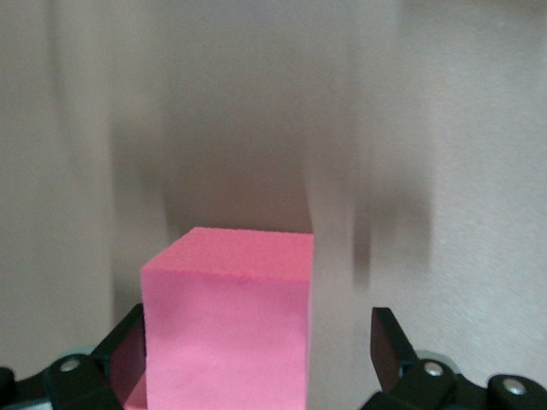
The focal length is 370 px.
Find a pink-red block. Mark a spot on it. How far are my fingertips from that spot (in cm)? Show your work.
Where the fingertips would meet: at (264, 325), depth ≈ 16.4 cm
Pink-red block: at (226, 291), depth ≈ 12.8 cm
Forward = object depth - fingertip depth = 12.8 - 16.4 = -3.6 cm
Right of the fingertips ≈ -1.1 cm
Down from the fingertips ≈ -2.6 cm
Distance = sqrt(forward^2 + right^2 + down^2) = sqrt((-3.6)^2 + (-1.1)^2 + (-2.6)^2) = 4.6 cm
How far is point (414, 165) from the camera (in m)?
0.162
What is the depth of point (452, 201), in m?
0.160
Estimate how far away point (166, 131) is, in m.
0.191
